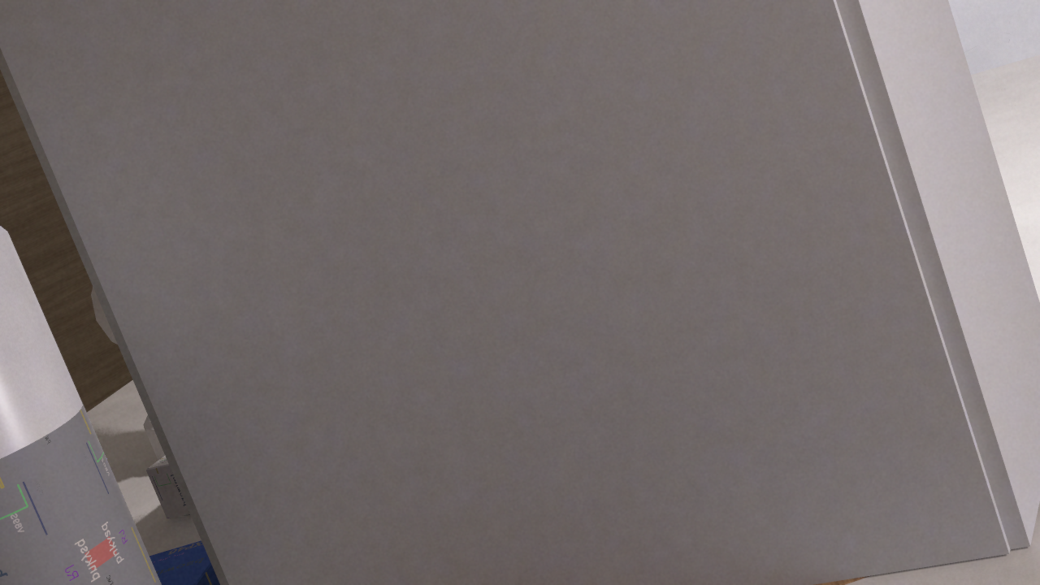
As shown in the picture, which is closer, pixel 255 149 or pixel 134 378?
pixel 255 149

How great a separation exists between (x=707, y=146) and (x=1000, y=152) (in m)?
0.686

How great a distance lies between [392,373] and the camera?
2.315 ft

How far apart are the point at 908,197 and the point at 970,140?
118mm

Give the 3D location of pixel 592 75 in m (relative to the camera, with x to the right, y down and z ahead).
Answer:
(0.027, -0.080, 0.630)

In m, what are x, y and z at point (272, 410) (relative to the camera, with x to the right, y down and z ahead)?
(-0.107, 0.051, 0.734)

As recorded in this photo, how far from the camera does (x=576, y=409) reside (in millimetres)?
680

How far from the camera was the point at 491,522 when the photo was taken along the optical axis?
2.338 ft

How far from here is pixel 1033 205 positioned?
1080mm

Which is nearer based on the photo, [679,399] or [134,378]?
[679,399]

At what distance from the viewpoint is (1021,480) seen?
0.646 metres

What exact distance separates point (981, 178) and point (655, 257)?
0.527 feet

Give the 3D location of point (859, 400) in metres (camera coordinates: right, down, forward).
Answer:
(0.126, 0.040, 0.635)

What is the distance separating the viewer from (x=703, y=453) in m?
0.666

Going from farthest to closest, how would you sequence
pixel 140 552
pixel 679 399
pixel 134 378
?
pixel 134 378
pixel 140 552
pixel 679 399

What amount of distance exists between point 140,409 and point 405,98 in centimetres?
86.4

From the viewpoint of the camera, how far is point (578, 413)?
68.0 centimetres

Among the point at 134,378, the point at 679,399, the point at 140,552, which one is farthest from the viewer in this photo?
the point at 134,378

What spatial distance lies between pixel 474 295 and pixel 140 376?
0.571 ft

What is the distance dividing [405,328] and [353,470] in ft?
0.242

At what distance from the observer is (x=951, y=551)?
64.2 cm

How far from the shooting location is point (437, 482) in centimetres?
71.6
